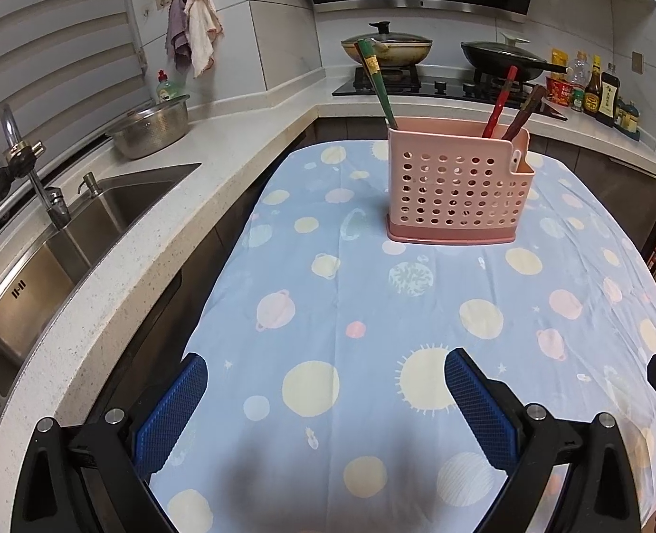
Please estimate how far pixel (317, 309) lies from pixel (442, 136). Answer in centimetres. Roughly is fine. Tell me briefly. The direct distance between pixel (317, 309) and pixel (442, 136) works out to 22 cm.
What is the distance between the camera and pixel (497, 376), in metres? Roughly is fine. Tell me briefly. Looking through the camera, pixel (497, 376) is about 0.22 m away.
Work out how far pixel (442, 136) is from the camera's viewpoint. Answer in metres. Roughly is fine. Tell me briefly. Pixel (442, 136) is at a depth of 0.26 m.
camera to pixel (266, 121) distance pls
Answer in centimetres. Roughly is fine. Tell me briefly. Looking through the camera, pixel (266, 121) is about 65 cm away.
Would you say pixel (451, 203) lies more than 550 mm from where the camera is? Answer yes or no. No
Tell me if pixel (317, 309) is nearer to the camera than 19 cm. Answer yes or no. No
